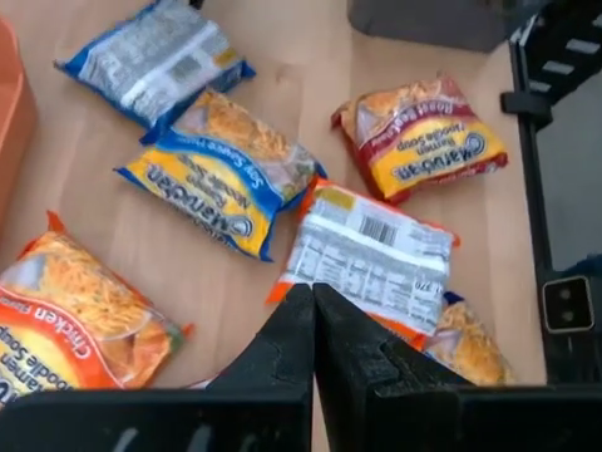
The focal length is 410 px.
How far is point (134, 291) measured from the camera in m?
0.280

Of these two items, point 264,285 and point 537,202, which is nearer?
point 264,285

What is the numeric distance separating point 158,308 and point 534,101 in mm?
431

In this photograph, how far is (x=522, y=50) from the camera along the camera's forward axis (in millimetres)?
479

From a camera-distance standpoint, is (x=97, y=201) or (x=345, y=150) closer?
(x=97, y=201)

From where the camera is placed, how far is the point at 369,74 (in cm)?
42.1

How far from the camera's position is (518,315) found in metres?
0.361

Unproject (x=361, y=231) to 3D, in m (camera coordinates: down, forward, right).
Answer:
(0.005, 0.325, 0.047)

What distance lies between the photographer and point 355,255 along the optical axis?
314 millimetres

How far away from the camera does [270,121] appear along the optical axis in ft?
1.244

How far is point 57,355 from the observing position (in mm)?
248

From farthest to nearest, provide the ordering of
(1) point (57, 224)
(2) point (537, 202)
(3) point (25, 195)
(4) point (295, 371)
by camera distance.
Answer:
(2) point (537, 202), (3) point (25, 195), (1) point (57, 224), (4) point (295, 371)

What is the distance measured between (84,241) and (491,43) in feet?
1.498

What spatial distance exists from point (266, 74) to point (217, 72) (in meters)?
0.062

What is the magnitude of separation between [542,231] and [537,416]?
415 mm

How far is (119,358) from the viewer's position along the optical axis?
0.259 meters

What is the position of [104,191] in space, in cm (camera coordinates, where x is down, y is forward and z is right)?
(-2.8, 32.5, -16.2)

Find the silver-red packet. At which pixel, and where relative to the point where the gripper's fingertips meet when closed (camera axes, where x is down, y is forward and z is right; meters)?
(370,251), offset (0.000, 0.209, 0.049)
